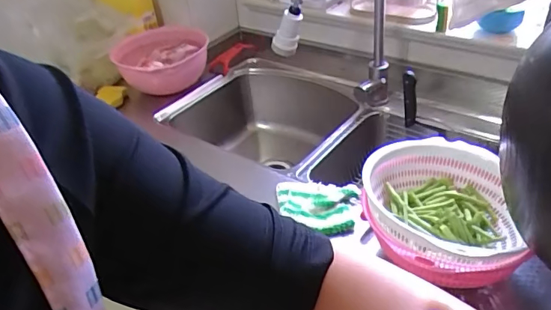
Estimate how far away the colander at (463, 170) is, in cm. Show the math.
Edges: (363, 212), (508, 212)
Physical size ≈ 21.1 cm
Size in the image = 508 − 363 = 145 px
Focal length ≈ 470 px
Distance from the camera = focal length × physical size / size in the image = 470 × 21.1 / 145 = 68.4 cm
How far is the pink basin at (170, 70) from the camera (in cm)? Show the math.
Edges: (110, 58), (207, 58)
Physical size ≈ 25.9 cm
Size in the image = 207 − 110 = 97 px
Distance from the camera = focal length × physical size / size in the image = 470 × 25.9 / 97 = 125.5 cm
